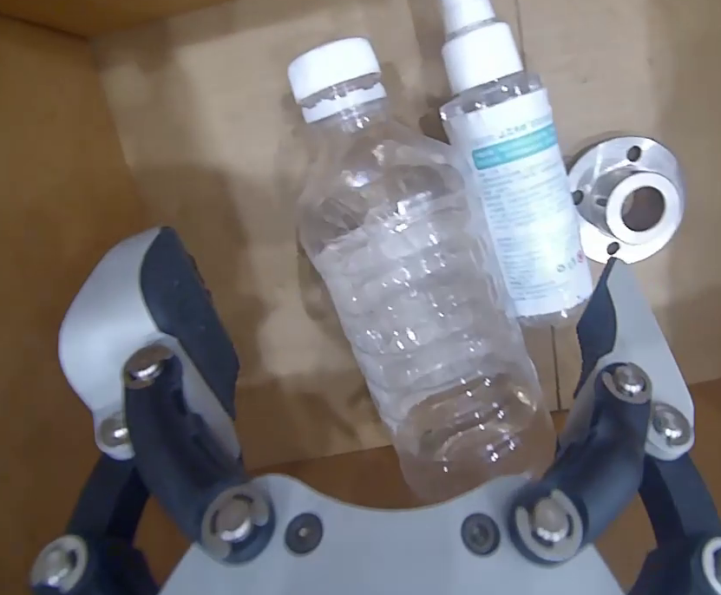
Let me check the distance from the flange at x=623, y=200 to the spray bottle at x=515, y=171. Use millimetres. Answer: 53 millimetres
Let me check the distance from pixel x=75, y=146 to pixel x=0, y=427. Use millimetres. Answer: 104 millimetres
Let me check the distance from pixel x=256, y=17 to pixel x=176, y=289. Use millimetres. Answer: 122 millimetres
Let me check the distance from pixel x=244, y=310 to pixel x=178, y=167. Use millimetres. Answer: 70 millimetres
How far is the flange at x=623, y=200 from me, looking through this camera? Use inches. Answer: 6 inches
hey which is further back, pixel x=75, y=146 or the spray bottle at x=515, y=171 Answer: pixel x=75, y=146
